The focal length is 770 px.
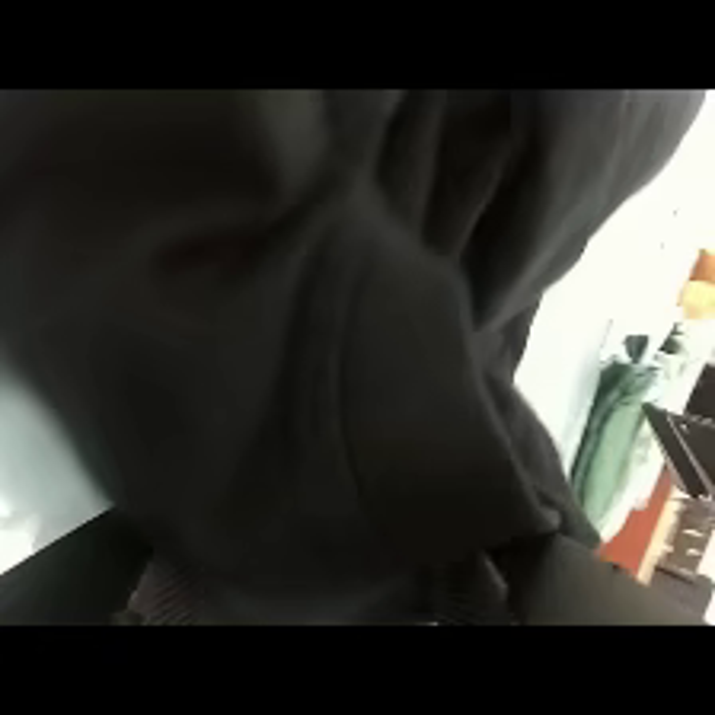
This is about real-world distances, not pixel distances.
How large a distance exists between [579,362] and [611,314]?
81 millimetres

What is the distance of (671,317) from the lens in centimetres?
112.0

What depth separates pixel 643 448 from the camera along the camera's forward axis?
1.028 metres

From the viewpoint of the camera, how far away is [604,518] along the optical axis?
1.032 meters

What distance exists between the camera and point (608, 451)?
971mm

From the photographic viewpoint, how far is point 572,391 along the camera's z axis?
0.762m

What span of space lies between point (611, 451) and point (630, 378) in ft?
0.337

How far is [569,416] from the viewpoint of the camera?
0.800 meters

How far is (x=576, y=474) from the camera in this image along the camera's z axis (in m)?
0.991

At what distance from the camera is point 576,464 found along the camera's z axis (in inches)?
38.73

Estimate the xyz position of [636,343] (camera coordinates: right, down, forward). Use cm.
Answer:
(38.6, -3.4, 97.6)

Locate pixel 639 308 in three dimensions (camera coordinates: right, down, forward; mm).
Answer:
(367, -74, 918)

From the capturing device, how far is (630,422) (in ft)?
3.139

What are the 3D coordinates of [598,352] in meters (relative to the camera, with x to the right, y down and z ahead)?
(0.278, -0.018, 0.805)
